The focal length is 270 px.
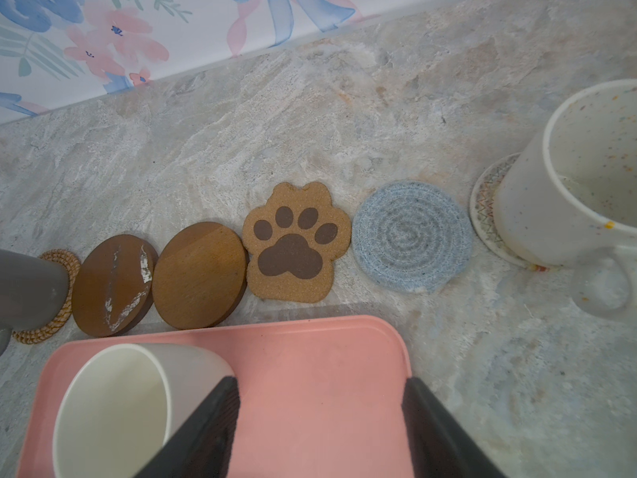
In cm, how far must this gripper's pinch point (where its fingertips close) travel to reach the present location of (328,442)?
16.3

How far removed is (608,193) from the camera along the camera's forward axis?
8.09 inches

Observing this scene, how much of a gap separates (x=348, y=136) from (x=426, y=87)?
0.338ft

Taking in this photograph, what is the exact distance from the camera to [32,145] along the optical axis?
1.435ft

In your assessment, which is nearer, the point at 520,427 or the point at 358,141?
the point at 520,427

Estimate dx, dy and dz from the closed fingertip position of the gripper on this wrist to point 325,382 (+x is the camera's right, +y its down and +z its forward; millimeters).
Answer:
(7, 66, 138)

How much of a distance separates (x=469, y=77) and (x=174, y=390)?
0.378 m

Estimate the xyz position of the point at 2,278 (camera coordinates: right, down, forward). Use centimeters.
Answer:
(-31.4, 3.6, 26.7)

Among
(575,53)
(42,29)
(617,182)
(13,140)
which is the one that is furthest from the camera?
(13,140)

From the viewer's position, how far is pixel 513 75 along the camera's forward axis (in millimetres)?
282

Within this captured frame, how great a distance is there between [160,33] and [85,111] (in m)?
0.177

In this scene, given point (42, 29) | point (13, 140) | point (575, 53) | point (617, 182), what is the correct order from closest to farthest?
point (617, 182)
point (575, 53)
point (42, 29)
point (13, 140)

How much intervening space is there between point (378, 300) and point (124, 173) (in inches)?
14.60

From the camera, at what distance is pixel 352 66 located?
0.336m

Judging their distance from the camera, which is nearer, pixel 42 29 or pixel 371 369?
pixel 371 369

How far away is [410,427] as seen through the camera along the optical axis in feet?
0.286

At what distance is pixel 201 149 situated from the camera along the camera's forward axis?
35.1 centimetres

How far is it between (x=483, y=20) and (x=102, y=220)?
0.525 m

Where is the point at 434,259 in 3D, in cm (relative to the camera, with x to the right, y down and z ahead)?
(10.3, 1.7, 24.0)

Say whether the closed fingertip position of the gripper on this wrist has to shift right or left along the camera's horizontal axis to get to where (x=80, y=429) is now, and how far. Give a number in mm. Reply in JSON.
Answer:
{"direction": "left", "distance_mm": 151}

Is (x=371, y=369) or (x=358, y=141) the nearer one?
(x=371, y=369)

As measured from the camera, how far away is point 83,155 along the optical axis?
0.401 metres

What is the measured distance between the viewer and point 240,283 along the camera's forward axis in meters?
0.270

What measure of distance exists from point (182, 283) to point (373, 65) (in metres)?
0.324

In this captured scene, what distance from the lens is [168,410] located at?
0.493 ft

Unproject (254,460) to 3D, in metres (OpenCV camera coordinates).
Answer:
(-0.054, 0.175, 0.227)

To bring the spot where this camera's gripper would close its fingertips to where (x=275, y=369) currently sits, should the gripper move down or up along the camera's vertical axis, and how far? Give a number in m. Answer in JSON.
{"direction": "down", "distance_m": 0.061}
